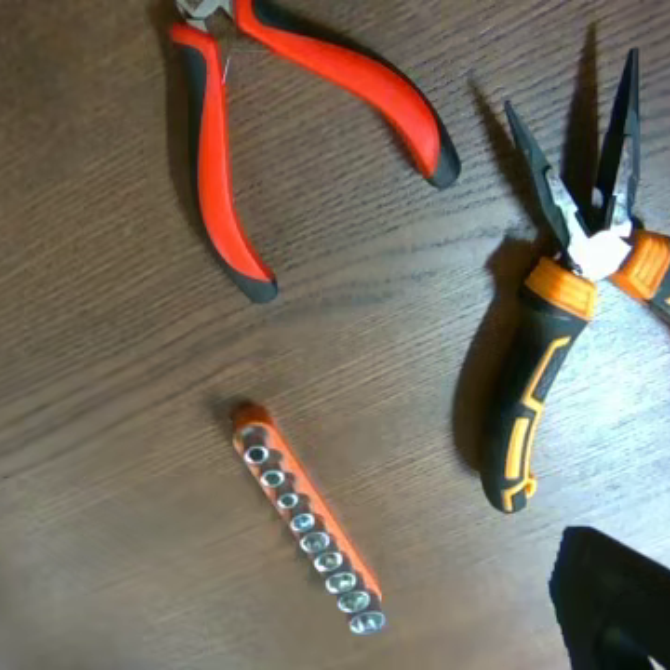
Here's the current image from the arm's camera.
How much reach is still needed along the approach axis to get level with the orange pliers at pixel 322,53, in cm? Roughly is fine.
10
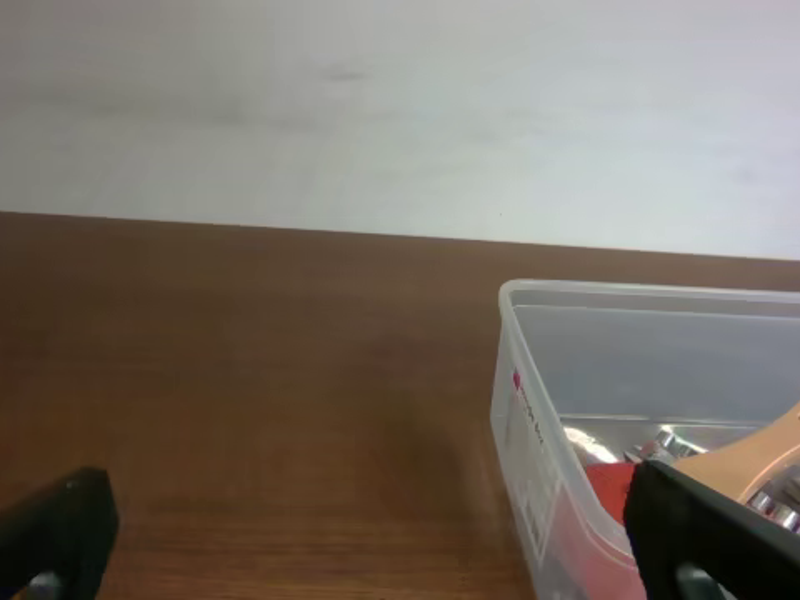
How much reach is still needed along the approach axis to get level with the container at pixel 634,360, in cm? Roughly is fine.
22
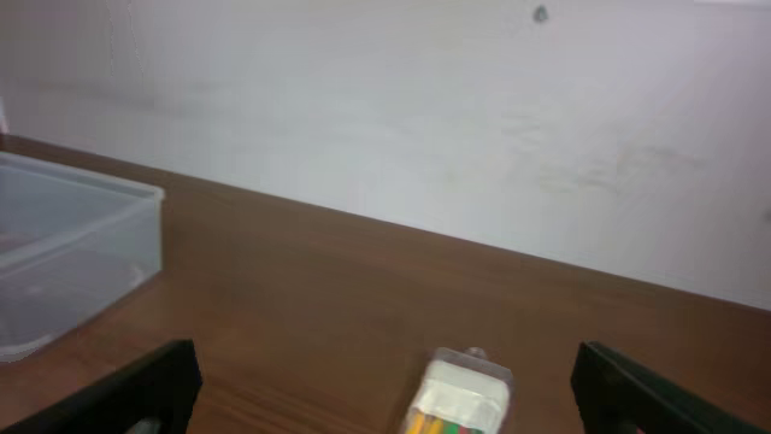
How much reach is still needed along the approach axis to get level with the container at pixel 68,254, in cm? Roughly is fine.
21
